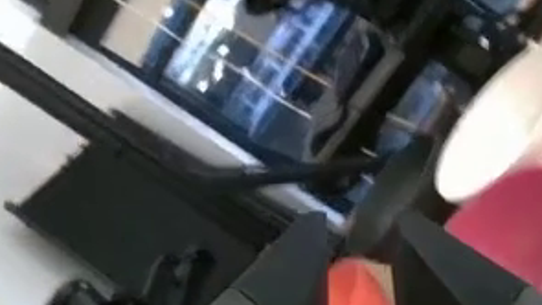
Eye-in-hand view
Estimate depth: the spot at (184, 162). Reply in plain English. From where the picture was taken, the spot at (184, 162) is about 856 millimeters away.
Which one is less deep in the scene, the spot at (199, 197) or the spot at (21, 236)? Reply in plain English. Of the two, the spot at (199, 197) and the spot at (21, 236), the one nearest the camera is the spot at (199, 197).
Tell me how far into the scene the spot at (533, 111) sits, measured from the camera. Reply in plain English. The distance from the camera to the spot at (533, 111) is 506 millimeters.
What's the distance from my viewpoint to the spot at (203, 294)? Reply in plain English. The depth of the spot at (203, 294) is 1130 millimeters.
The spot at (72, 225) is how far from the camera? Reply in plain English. Relative to the camera, the spot at (72, 225) sits at a depth of 3038 millimeters.
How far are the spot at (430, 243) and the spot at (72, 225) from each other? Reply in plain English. The spot at (72, 225) lies at a distance from the spot at (430, 243) of about 3134 millimeters.
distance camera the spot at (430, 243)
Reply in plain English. From where the picture was taken, the spot at (430, 243) is about 88 millimeters away.
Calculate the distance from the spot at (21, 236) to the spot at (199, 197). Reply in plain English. The estimated distance from the spot at (199, 197) to the spot at (21, 236) is 2248 millimeters.
